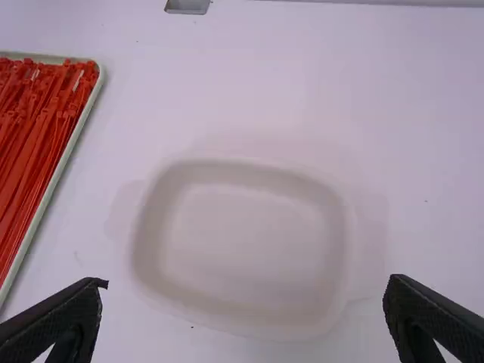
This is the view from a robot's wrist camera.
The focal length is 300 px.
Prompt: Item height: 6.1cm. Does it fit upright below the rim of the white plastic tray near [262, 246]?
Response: no

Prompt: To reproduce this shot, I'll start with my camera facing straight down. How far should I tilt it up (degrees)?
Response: 23°

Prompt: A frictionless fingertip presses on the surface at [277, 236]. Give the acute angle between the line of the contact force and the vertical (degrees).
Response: 1°

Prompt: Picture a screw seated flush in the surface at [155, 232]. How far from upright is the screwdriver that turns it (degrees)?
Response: 70°

